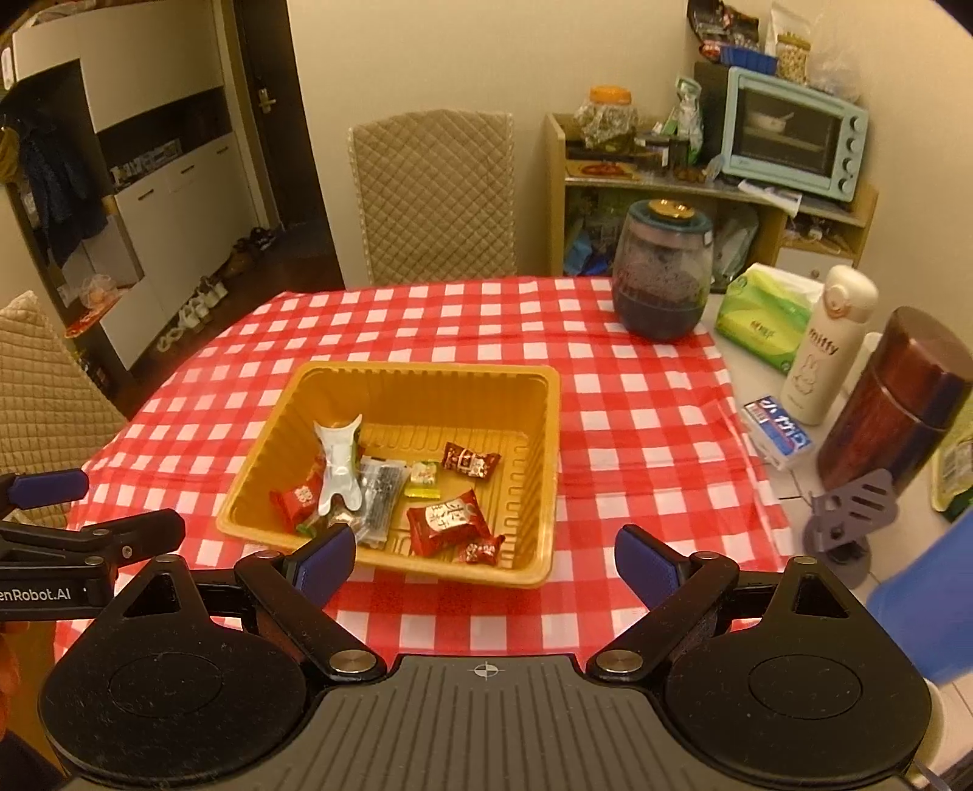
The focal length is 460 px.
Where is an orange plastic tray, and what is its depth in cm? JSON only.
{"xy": [417, 407], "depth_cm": 45.6}
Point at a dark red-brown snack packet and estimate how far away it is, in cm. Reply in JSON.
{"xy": [484, 550], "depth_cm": 34.9}
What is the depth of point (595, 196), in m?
1.25
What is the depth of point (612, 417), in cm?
46.4
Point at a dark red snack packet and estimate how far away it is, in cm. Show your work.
Location: (450, 522)
Endpoints: (410, 535), (482, 513)
Span in the image = √((482 - 410)² + (535 - 513)²) = 75 px
Real span ≈ 6.3 cm
Distance from the camera = focal length × real span / span in the image = 460 × 6.3 / 75 = 38.6 cm
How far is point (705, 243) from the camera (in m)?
0.45
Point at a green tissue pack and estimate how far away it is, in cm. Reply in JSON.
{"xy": [765, 311], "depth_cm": 49.5}
